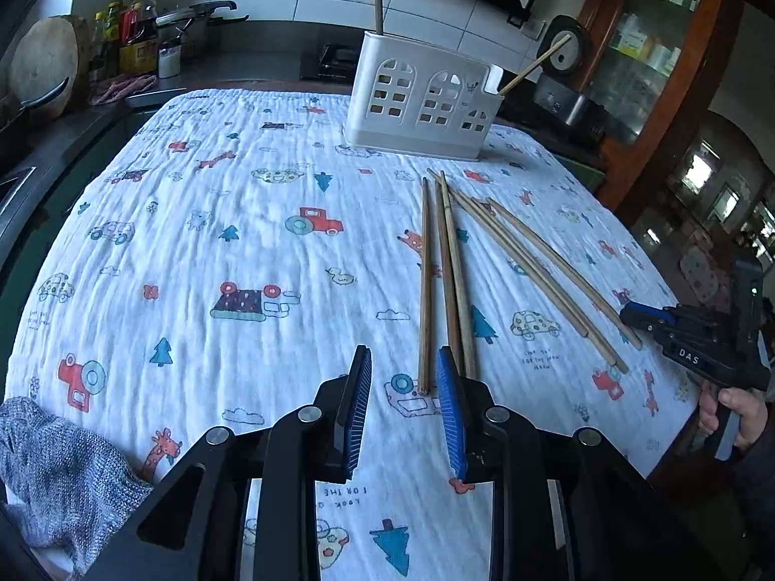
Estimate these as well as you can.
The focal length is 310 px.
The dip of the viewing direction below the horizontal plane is 48°.
